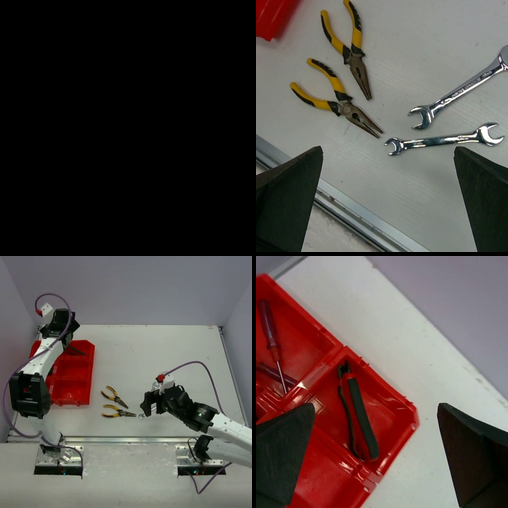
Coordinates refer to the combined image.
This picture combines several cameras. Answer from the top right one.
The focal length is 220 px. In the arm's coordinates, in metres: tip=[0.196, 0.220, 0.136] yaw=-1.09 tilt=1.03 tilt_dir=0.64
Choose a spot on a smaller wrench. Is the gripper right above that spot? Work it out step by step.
Smaller wrench: pixel (443, 140)
Where the gripper would land: (416, 154)
Gap right in the image ≈ 0.035 m
Gap up in the image ≈ 0.018 m
Image right, in the arm's axes = (cos(yaw), sin(yaw)) = (cos(-1.09), sin(-1.09)) = (0.462, -0.887)
Image up, in the arm's axes = (-sin(yaw), cos(yaw)) = (0.887, 0.462)
Move = gap right × image right + gap up × image up = 0.035 × (0.462, -0.887) + 0.018 × (0.887, 0.462) = (0.032, -0.023) m
New position = tip + move = (0.196, 0.220) + (0.032, -0.023) = (0.228, 0.197) m
Distance to move = √(0.032² + (-0.023)²) = 0.039 m
Lined up (within 0.02 m)? 0.039 ≥ 0.02, so no
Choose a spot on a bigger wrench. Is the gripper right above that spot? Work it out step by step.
Bigger wrench: pixel (468, 84)
Where the gripper would land: (416, 154)
Gap right in the image ≈ 0.071 m
Gap up in the image ≈ 0.089 m
Image right, in the arm's axes = (cos(yaw), sin(yaw)) = (cos(-1.09), sin(-1.09)) = (0.462, -0.887)
Image up, in the arm's axes = (-sin(yaw), cos(yaw)) = (0.887, 0.462)
Move = gap right × image right + gap up × image up = 0.071 × (0.462, -0.887) + 0.089 × (0.887, 0.462) = (0.112, -0.022) m
New position = tip + move = (0.196, 0.220) + (0.112, -0.022) = (0.308, 0.198) m
Distance to move = √(0.112² + (-0.022)²) = 0.114 m
Lined up (within 0.02 m)? 0.114 ≥ 0.02, so no
